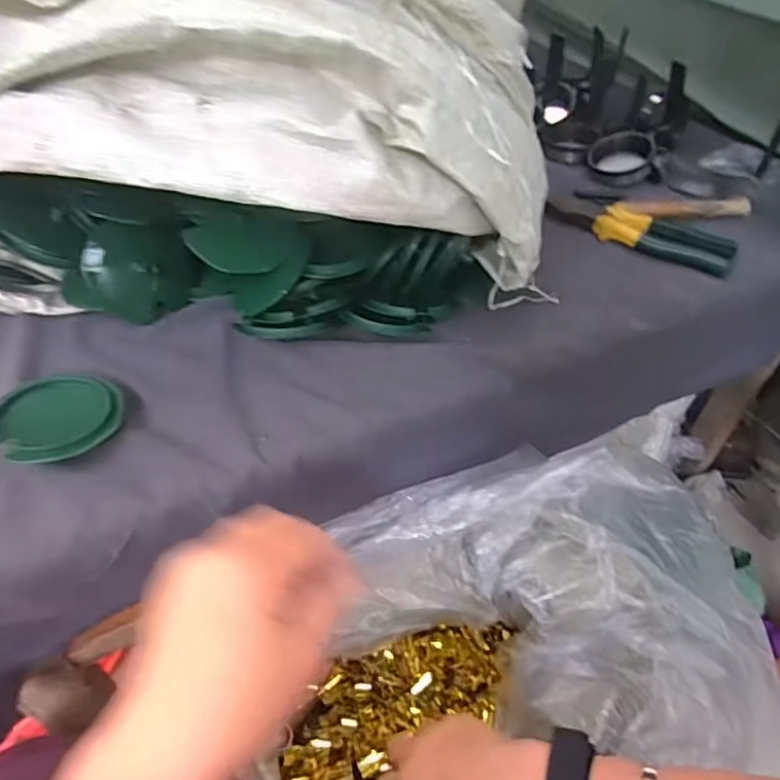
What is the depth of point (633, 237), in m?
0.552
